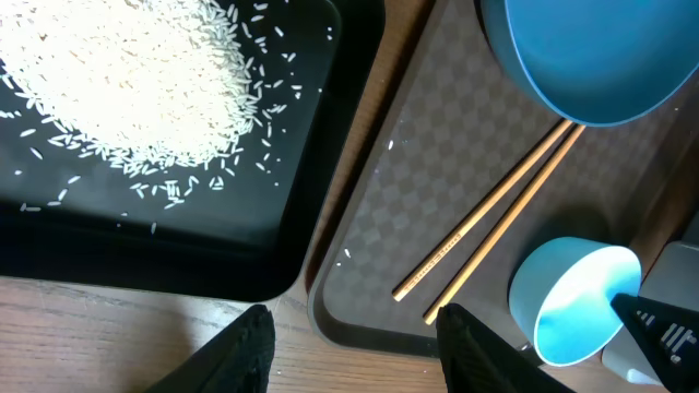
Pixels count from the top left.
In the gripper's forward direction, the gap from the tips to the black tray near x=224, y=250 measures twelve centimetres.
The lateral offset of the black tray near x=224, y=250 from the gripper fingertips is eight centimetres left.
